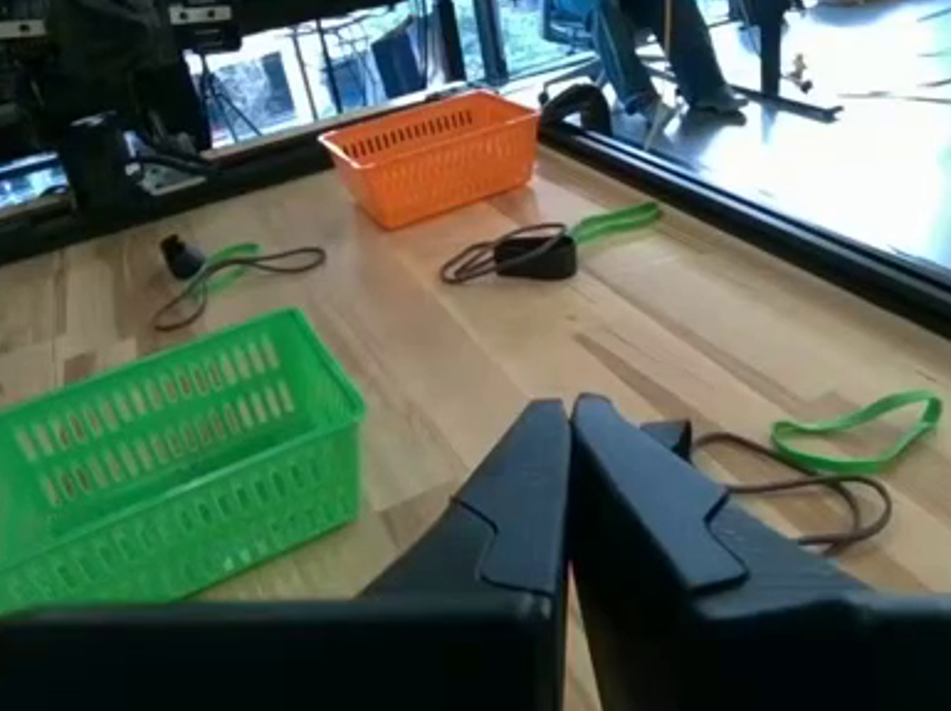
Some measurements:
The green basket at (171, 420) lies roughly 319 mm from the fingertips.
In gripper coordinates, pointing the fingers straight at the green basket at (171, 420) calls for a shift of 166 mm to the left and 133 mm down.
